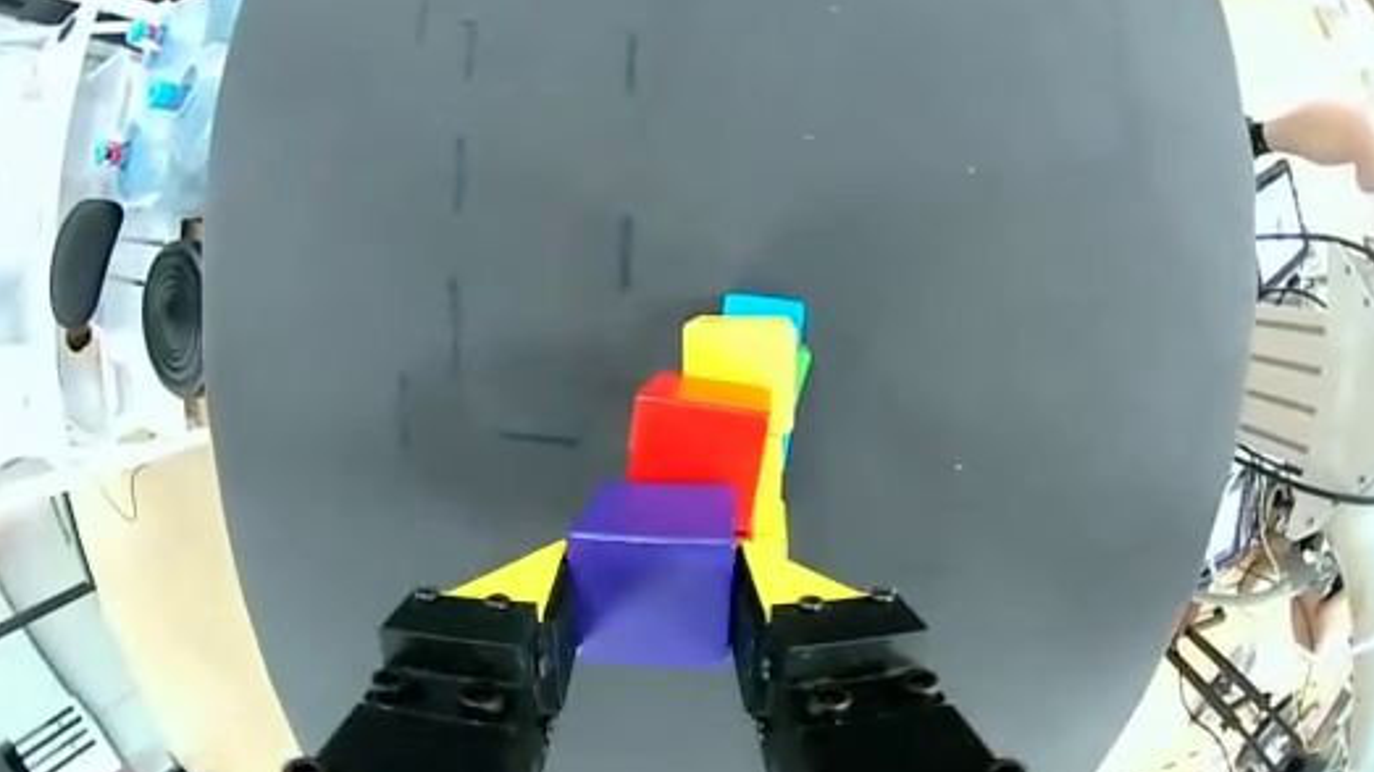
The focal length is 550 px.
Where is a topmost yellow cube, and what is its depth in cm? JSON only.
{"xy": [726, 347], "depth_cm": 14.9}
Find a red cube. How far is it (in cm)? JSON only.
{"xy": [697, 431], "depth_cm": 12.4}
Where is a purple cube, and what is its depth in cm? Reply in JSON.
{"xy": [652, 550], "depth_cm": 9.4}
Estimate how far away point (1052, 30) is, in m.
0.194
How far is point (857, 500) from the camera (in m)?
0.233
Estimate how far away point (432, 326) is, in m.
0.258
